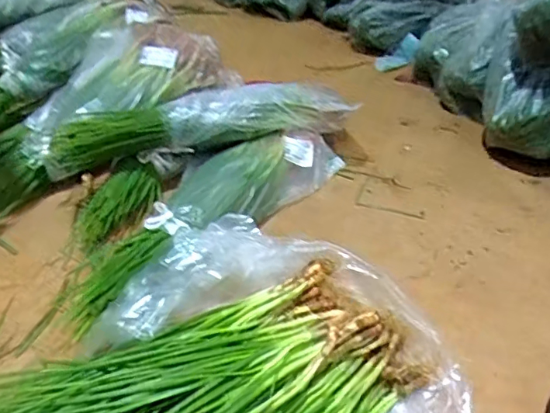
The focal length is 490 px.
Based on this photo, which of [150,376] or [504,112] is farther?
[504,112]

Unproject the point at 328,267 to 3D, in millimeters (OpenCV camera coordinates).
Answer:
(77, 87, 700)

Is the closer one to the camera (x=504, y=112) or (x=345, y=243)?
(x=345, y=243)

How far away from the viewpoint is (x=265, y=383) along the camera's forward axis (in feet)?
1.80

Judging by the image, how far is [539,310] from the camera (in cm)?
77.6

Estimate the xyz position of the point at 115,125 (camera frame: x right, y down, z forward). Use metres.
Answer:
(-0.271, -0.138, 0.830)

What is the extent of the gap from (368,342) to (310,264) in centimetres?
13.8

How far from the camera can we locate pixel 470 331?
28.09 inches

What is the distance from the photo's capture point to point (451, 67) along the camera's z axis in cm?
124.2

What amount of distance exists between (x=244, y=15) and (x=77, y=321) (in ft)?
4.79

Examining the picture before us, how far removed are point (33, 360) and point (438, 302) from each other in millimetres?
582

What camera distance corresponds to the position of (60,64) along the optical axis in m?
1.07

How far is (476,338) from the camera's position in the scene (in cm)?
70.6

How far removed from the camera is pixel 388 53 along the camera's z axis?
1443mm

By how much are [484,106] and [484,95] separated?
0.97 inches

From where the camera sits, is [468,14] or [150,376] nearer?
[150,376]

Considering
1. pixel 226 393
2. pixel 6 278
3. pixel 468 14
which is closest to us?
pixel 226 393

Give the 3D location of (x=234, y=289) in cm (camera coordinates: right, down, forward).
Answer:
(-6.0, 12.4, 72.5)

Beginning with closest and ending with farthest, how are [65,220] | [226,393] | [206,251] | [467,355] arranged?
[226,393], [206,251], [467,355], [65,220]

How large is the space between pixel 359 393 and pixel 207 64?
761 mm

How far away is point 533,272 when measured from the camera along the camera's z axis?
0.83 metres

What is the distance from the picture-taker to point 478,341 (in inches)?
27.62

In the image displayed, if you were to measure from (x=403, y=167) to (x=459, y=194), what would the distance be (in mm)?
131
